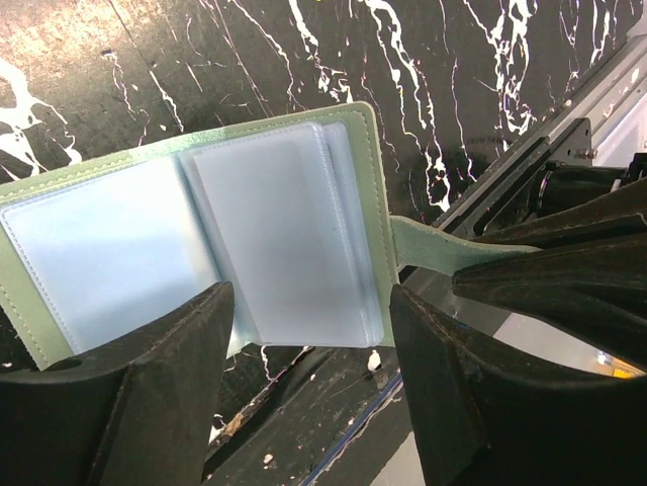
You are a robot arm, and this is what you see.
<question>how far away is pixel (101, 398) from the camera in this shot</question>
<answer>About 58 millimeters</answer>
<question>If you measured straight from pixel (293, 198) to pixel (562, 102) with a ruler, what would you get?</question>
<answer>About 338 millimeters</answer>
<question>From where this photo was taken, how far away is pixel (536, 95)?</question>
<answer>About 329 millimeters</answer>
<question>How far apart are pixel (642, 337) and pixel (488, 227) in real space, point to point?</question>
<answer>About 208 millimeters</answer>
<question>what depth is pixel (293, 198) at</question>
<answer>About 146 millimeters</answer>
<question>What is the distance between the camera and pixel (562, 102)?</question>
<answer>About 360 millimeters</answer>
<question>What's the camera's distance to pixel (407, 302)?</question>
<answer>About 124 millimeters</answer>
